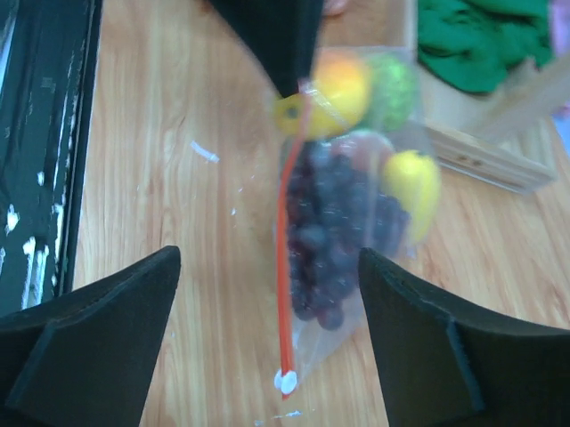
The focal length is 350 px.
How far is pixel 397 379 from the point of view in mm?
101

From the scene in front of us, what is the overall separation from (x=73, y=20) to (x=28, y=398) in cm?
43.2

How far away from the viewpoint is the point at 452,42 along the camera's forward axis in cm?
52.4

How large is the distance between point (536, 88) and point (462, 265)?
0.681 ft

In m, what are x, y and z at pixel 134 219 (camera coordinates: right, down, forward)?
(-0.135, 0.007, 0.316)

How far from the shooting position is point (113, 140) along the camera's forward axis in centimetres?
33.8

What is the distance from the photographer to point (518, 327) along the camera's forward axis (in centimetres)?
6.7

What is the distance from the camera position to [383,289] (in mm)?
115

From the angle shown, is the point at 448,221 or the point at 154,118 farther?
the point at 448,221

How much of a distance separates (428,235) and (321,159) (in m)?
0.244

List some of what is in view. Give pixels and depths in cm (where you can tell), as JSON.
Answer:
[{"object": "red-orange zip strip", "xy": [285, 258]}, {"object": "small white slider", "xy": [287, 382], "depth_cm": 23.7}]

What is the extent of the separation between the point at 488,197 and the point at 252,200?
0.336 metres

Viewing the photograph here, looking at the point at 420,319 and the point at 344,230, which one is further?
the point at 344,230

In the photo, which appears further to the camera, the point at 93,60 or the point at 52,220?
the point at 93,60

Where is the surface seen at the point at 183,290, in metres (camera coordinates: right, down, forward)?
(-0.088, 0.070, 0.306)

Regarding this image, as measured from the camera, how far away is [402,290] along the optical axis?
0.321 ft

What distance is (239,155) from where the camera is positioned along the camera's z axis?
0.376 meters

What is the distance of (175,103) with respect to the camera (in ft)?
1.229
